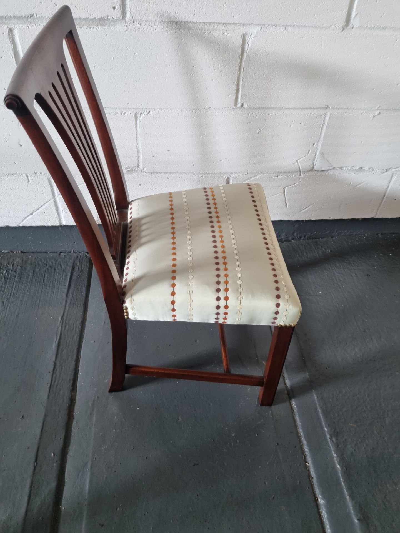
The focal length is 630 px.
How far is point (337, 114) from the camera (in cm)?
186.6
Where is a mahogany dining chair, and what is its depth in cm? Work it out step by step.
Pixel: (154, 229)
Edges: (23, 57), (279, 377)
Size in the image = sqrt((279 - 23)**2 + (377 - 57)**2) = 410 px
Actual size ~ 93.4 cm
Depth = focal length * actual size / size in the image = 630 * 93.4 / 410 = 143.5 cm
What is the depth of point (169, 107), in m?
1.80
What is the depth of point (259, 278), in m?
1.42
